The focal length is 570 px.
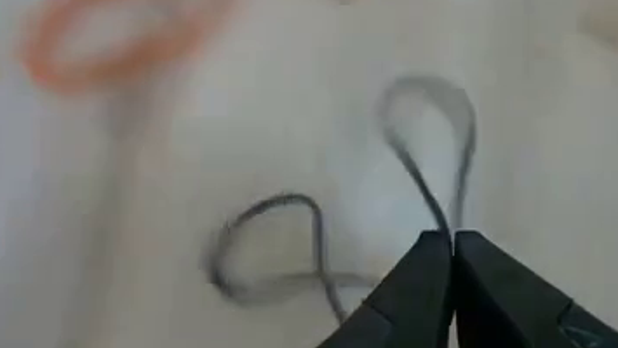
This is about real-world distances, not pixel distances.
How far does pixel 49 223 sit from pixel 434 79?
133 millimetres

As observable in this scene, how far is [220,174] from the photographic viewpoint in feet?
0.625

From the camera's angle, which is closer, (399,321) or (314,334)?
(399,321)

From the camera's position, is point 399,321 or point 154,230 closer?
point 399,321

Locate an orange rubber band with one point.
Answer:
(124,4)

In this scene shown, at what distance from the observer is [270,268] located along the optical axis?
18.9cm

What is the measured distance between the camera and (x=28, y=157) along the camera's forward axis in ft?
0.621

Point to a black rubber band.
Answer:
[321, 237]

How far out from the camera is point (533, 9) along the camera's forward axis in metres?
0.199

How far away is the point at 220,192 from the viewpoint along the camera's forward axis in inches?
7.49

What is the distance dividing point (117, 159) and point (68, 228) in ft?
0.084

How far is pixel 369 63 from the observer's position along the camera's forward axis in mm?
195

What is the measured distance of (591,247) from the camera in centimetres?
19.3

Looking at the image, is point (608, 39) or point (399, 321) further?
point (608, 39)

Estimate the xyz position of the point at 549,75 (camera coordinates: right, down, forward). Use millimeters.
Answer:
(89, -37, 197)

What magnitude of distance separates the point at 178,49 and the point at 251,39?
24 mm

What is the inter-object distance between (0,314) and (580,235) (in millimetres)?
190

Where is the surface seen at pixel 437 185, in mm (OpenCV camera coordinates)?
(45, 4, 193)

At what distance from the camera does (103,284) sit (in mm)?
187
